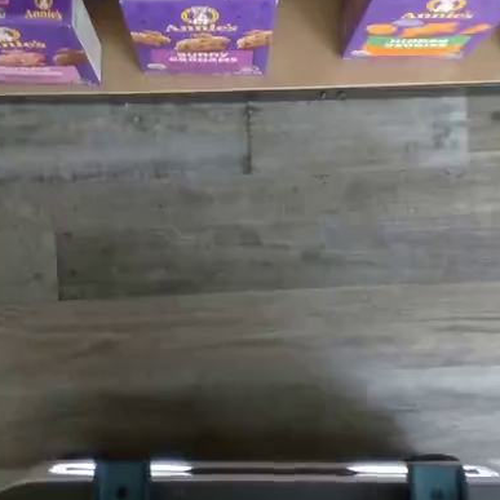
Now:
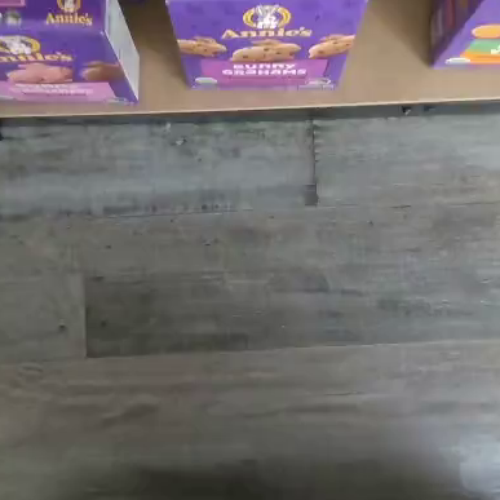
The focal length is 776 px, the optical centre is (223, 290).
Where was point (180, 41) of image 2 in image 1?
[133, 34]
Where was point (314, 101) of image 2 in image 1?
[246, 85]
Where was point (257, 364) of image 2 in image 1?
[201, 306]
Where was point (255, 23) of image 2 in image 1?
[191, 20]
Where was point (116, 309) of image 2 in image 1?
[83, 260]
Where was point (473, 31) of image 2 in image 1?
[367, 29]
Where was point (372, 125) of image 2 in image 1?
[298, 107]
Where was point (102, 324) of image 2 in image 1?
[72, 273]
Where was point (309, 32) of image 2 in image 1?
[235, 28]
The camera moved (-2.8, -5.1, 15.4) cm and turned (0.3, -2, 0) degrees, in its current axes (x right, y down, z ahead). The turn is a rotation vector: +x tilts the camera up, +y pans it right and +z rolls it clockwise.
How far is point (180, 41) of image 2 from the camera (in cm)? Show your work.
Same point in image 1: (133, 34)
Lens distortion: small
Corrected for the turn = (133, 34) rotated by (-0.3, 2, 0) degrees = (160, 39)
Shift in x = 160 − 180 = -20 px
Pixels from centre = 160 − 223 = -63 px
Depth = (focal length × move right − pixels from centre × move ahead) ÷ shift = (776 × (-2.8) − (-63) × 15.4) ÷ (-20) = (-2172.8 − (-970.2)) ÷ (-20) = -1202.6 ÷ (-20) = 60.1 cm
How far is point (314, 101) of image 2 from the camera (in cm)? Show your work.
Same point in image 1: (246, 85)
Lens distortion: small
Corrected for the turn = (246, 85) rotated by (-0.3, 2, 0) degrees = (273, 89)
Shift in x = 273 − 314 = -41 px
Pixels from centre = 273 − 223 = 50 px
Depth = (focal length × move right − pixels from centre × move ahead) ÷ shift = (776 × (-2.8) − 50 × 15.4) ÷ (-41) = (-2172.8 − 770) ÷ (-41) = -2942.8 ÷ (-41) = 71.8 cm
